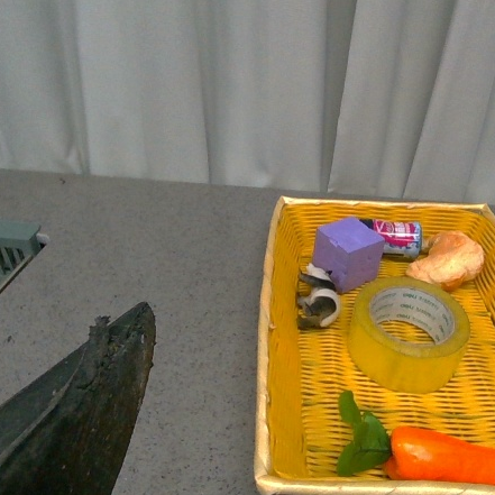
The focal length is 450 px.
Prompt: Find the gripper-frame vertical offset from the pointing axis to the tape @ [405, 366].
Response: Shift 22.9 centimetres down.

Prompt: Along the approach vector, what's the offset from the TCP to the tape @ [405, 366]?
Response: Still 20.7 centimetres.

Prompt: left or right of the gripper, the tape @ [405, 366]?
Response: Right.

